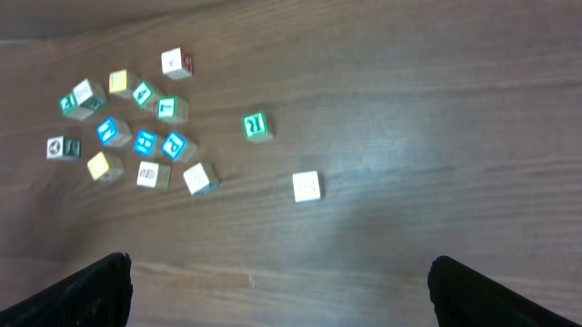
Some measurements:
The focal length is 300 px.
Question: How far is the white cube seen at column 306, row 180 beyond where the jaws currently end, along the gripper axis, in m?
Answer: 0.228

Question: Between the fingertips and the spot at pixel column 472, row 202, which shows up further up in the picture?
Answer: the spot at pixel column 472, row 202

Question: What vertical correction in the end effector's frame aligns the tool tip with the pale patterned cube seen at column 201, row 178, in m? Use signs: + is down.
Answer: 0.102

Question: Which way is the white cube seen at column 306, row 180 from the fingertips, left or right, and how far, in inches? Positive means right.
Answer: 0.7

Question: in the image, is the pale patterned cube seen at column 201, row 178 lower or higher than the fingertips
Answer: higher

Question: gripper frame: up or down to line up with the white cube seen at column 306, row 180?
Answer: down

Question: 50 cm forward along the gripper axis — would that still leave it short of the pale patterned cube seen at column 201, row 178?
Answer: no

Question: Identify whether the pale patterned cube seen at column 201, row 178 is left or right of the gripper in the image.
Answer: left

